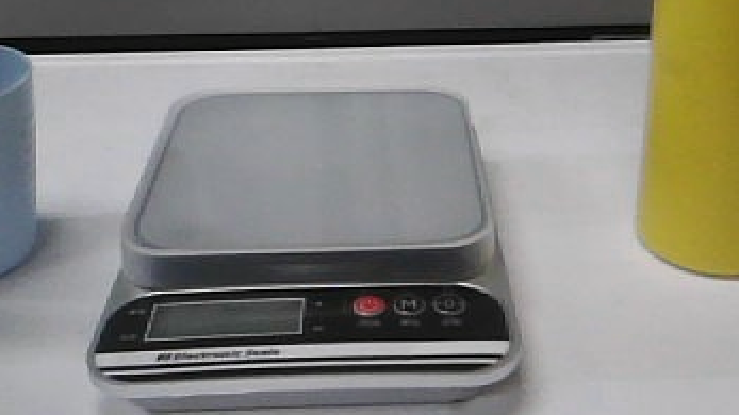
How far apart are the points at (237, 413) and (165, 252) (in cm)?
6.8
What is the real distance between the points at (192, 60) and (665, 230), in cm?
33.8
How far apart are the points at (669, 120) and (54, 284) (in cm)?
25.8
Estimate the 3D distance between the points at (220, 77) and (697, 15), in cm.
33.1
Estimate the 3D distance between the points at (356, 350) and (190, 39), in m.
0.367
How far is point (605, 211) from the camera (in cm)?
47.7
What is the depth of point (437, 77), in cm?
63.2
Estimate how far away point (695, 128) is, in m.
0.402
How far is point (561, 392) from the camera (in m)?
0.365
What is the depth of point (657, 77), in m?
0.411
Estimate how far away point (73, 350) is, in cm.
39.0
